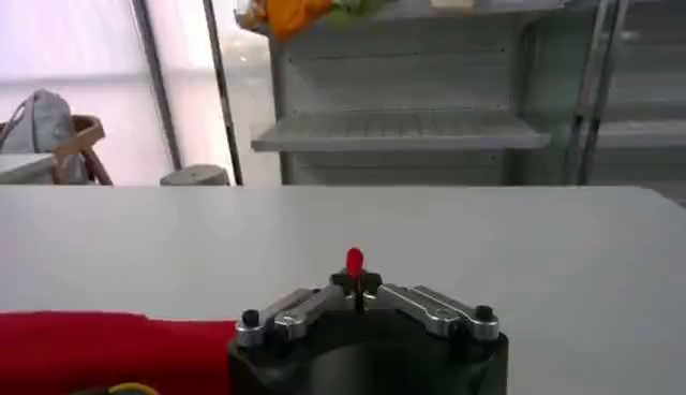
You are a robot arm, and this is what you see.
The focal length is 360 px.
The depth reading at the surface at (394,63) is 1.322 m.
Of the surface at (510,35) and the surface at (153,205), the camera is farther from the surface at (510,35).
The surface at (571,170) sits 0.936 m from the camera.
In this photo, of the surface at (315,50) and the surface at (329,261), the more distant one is the surface at (315,50).
